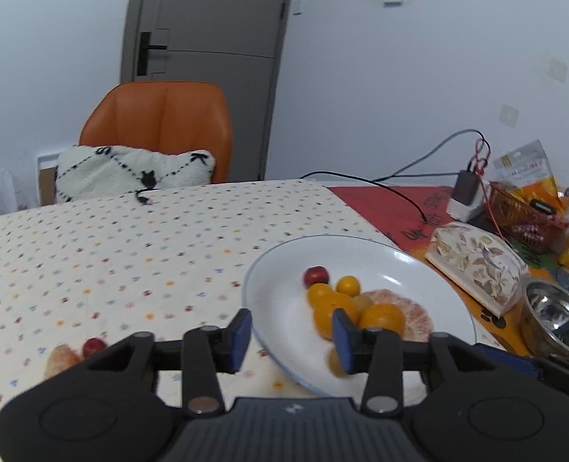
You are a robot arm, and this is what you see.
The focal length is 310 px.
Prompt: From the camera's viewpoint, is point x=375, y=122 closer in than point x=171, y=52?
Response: Yes

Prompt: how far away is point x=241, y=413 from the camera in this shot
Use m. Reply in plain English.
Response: Relative to the camera, point x=241, y=413 sits at a depth of 0.056 meters.

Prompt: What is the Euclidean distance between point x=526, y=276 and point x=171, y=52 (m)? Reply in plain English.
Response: In the real scene, point x=526, y=276 and point x=171, y=52 are separated by 1.650 meters, point to point.

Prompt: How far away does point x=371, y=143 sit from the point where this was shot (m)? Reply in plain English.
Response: The picture puts point x=371, y=143 at a depth of 1.080 meters.

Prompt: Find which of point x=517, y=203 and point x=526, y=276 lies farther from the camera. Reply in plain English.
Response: Seen from the camera, of point x=517, y=203 and point x=526, y=276 the further one is point x=517, y=203.

